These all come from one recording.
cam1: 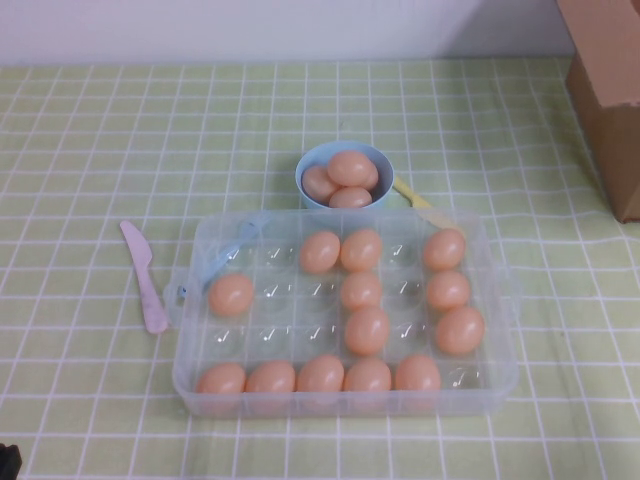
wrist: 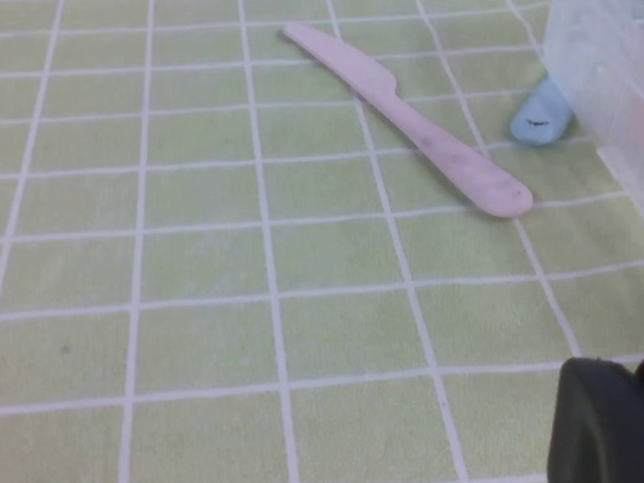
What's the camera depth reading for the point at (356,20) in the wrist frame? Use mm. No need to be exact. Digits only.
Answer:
480
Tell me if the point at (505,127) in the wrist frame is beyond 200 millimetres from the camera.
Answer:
yep
